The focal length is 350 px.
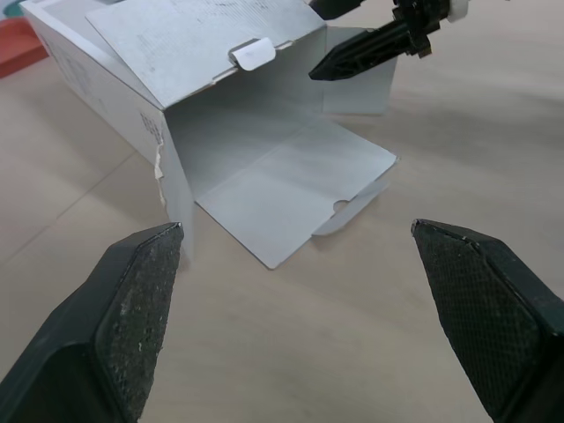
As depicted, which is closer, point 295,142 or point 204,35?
point 204,35

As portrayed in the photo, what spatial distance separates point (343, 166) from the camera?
0.282 meters

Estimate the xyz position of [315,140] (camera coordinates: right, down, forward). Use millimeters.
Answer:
(29, -61, 305)

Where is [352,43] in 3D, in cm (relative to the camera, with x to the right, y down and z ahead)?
(5.2, -12.3, 25.3)

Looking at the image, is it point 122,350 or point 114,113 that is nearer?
point 122,350

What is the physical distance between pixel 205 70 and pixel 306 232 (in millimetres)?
124

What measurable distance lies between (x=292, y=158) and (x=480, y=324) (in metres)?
0.233

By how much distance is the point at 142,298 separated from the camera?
0.070 m

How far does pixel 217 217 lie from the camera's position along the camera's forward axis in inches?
9.95

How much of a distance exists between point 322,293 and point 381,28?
0.189 metres

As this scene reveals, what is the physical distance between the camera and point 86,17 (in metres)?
0.212

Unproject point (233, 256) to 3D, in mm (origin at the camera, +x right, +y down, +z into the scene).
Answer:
(-32, 31, 230)

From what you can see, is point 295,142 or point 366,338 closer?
point 366,338

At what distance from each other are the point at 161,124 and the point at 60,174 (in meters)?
0.147

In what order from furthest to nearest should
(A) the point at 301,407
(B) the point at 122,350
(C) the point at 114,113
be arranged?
(C) the point at 114,113, (A) the point at 301,407, (B) the point at 122,350

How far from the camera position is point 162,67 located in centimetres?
21.2

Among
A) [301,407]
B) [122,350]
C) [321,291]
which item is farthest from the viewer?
[321,291]

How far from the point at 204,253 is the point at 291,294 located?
0.216 feet

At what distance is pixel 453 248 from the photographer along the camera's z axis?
8.0 centimetres

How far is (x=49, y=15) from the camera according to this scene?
0.296 metres

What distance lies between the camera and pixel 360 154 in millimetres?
290

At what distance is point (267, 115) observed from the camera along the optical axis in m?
0.331

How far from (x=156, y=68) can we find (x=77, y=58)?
10.7 centimetres
